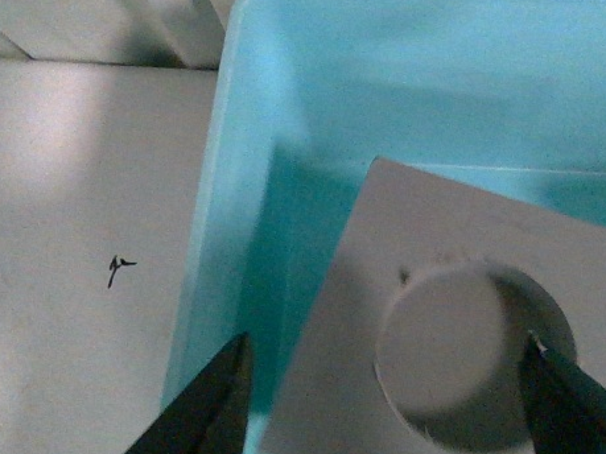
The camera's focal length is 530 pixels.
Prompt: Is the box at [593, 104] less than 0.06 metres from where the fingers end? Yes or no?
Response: No

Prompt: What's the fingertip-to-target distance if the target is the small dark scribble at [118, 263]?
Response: It's 0.177 metres.

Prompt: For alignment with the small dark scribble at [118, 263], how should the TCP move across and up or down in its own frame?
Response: Move the gripper 0.106 metres to the left and 0.067 metres down.

